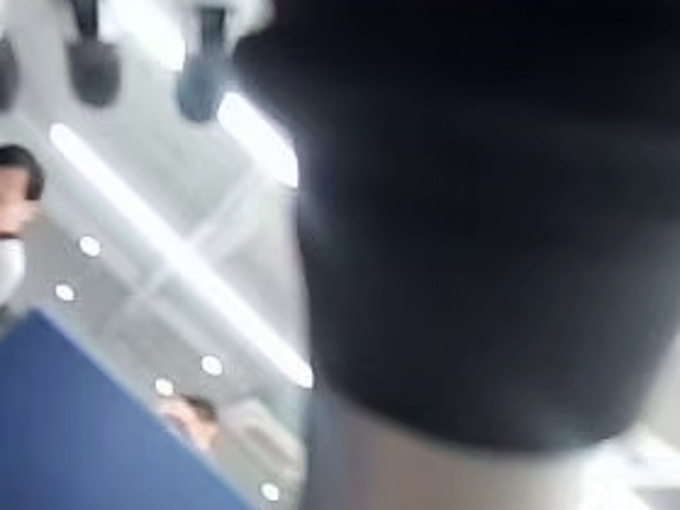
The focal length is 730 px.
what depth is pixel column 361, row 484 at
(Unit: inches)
Somewhere near 3.0 in.
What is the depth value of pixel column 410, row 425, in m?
Around 0.070 m.
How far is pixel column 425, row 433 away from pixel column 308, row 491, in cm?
It comes to 2.2 cm.
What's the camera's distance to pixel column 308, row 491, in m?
Looks like 0.085 m.
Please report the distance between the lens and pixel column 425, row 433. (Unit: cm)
Estimated at 7.0 cm.
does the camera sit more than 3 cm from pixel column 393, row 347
Yes
